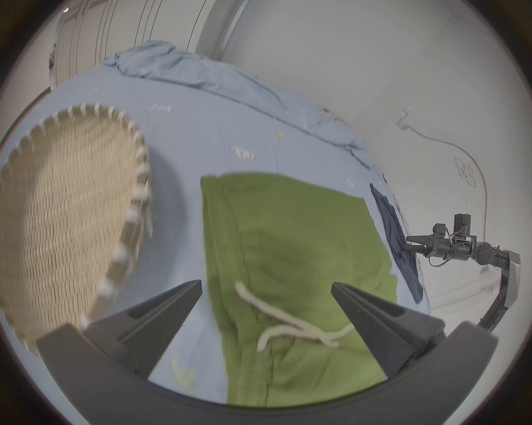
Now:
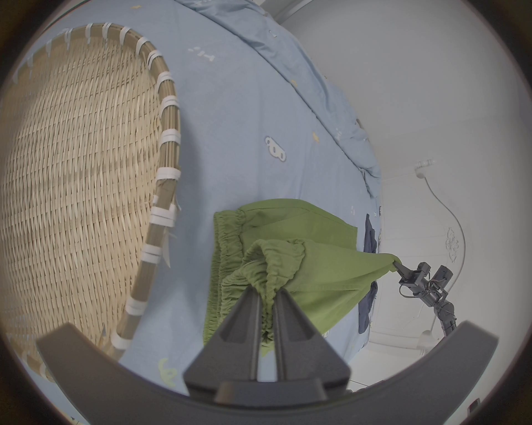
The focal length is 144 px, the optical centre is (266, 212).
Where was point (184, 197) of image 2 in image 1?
[171, 205]
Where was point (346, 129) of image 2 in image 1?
[310, 118]
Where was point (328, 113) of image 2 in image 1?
[287, 112]
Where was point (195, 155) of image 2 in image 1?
[173, 175]
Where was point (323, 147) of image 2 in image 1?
[291, 139]
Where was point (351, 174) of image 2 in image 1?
[334, 153]
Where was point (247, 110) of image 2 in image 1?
[208, 133]
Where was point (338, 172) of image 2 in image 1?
[317, 155]
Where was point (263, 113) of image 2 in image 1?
[223, 131]
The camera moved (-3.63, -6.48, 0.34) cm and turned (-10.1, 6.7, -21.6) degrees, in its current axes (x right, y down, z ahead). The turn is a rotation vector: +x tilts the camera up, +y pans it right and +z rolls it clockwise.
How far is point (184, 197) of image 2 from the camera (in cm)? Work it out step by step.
Same point in image 1: (171, 205)
Lens distortion: too large to triangulate
Depth by eye ≈ 13.1 cm
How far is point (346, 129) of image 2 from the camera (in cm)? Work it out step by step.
Same point in image 1: (310, 118)
Lens distortion: too large to triangulate
Depth by eye ≈ 44.4 cm
